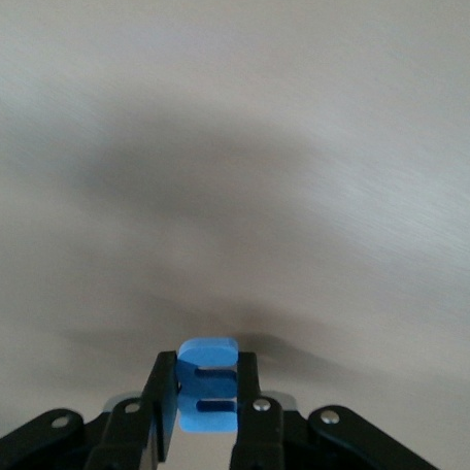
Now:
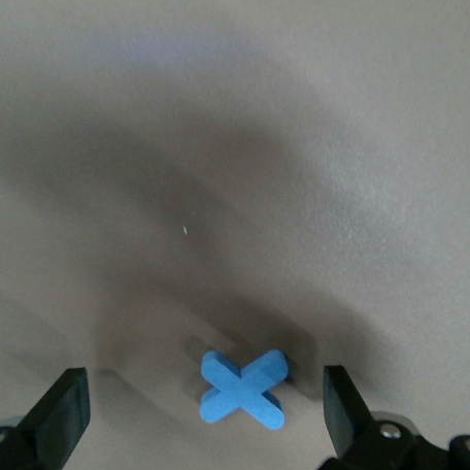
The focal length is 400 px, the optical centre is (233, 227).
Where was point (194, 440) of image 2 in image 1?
out of view
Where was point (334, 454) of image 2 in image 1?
on the gripper
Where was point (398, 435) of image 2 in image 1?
on the gripper
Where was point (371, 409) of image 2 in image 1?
on the gripper
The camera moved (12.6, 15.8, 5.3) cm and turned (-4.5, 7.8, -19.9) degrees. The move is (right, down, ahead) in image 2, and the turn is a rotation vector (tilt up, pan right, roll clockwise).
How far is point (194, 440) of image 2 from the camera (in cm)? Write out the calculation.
Match in image 1: out of view, so can't triangulate
Depth ≈ 15.7 cm
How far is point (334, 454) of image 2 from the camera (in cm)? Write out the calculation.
Match in image 1: it moves with the camera, so can't triangulate
Depth ≈ 15.6 cm
